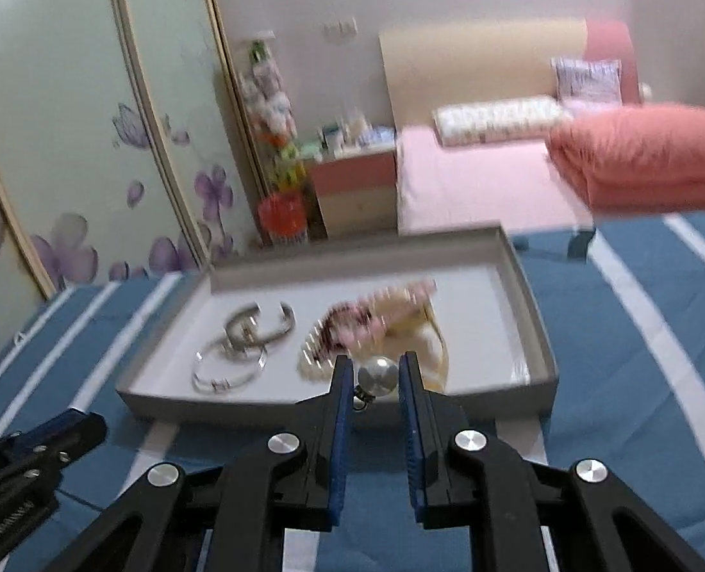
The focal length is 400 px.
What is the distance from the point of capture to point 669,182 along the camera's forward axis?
85.1 centimetres

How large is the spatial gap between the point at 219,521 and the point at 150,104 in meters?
1.68

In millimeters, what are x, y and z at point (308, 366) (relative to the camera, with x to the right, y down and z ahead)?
(-35, 63, 305)

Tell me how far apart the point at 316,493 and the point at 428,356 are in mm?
229

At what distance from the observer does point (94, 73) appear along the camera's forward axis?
3.414 ft

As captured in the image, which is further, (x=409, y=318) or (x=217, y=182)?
(x=217, y=182)

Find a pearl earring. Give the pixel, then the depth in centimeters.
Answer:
(377, 377), 12.5 centimeters

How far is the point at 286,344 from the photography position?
340 mm

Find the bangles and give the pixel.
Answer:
[243,345]

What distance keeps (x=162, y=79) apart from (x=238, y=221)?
89.2 centimetres

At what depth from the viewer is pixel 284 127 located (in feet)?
6.55

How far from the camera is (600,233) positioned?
0.37m

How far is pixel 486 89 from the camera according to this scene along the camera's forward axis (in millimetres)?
1848

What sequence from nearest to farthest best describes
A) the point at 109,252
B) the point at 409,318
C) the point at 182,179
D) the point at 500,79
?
the point at 409,318 → the point at 109,252 → the point at 182,179 → the point at 500,79

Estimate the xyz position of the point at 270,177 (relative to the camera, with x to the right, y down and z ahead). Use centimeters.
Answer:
(-47.0, -61.2, 216.7)

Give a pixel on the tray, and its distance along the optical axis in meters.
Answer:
[526,302], 0.283 meters

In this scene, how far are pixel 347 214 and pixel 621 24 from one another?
6.560 feet

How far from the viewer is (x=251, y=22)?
184.7cm

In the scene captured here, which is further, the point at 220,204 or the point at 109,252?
the point at 220,204

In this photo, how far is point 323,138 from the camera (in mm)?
2047
